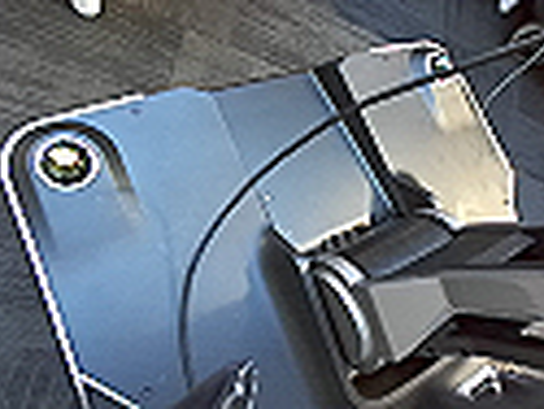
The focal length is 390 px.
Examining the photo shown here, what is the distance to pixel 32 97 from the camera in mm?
653

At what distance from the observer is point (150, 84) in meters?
0.726

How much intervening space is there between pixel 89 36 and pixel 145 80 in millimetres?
113

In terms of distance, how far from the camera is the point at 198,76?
76.7 centimetres

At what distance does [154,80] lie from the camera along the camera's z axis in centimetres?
73.3

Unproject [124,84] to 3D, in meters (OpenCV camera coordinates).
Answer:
(-0.258, -0.210, 0.710)

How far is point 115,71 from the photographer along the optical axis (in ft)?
2.325

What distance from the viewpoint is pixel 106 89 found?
69.8 centimetres

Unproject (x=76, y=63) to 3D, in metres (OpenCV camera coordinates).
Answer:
(-0.328, -0.238, 0.687)

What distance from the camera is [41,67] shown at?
0.666 m

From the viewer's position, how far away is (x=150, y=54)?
73.8 centimetres

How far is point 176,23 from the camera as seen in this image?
0.769 meters

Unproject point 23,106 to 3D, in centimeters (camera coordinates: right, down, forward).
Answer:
(-39.0, -15.4, 64.7)
